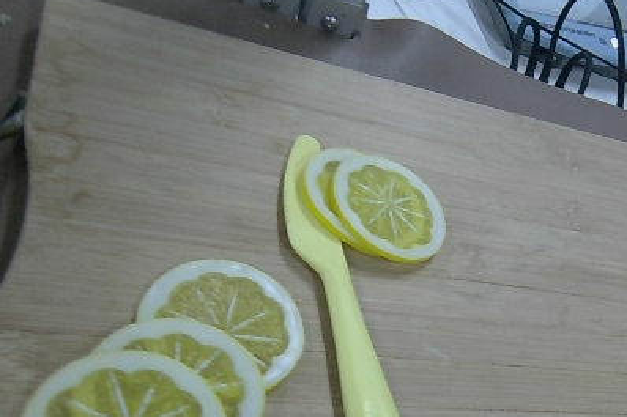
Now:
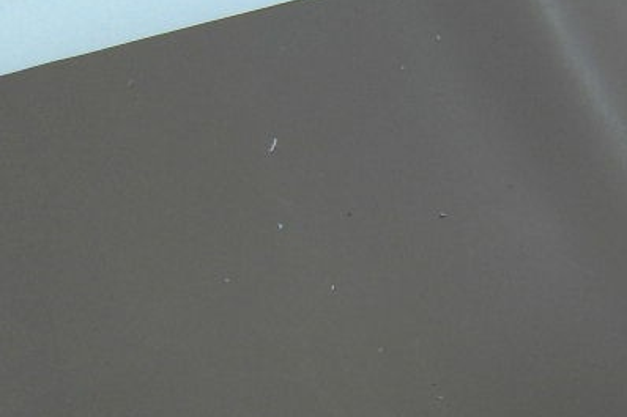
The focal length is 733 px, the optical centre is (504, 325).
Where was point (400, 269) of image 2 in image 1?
out of view
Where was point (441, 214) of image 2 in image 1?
out of view
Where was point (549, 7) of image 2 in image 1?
out of view
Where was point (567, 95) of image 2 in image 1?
out of view
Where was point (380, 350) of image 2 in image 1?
out of view
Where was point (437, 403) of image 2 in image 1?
out of view
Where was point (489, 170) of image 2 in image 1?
out of view
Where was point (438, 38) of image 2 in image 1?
out of view
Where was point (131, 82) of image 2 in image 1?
out of view
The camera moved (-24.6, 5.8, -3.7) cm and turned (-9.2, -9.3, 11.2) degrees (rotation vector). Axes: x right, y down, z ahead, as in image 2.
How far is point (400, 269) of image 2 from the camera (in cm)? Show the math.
Match in image 1: out of view, so can't triangulate
Estimated depth ~ 33.4 cm
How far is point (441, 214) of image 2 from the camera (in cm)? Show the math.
Match in image 1: out of view, so can't triangulate
Estimated depth ~ 34.4 cm
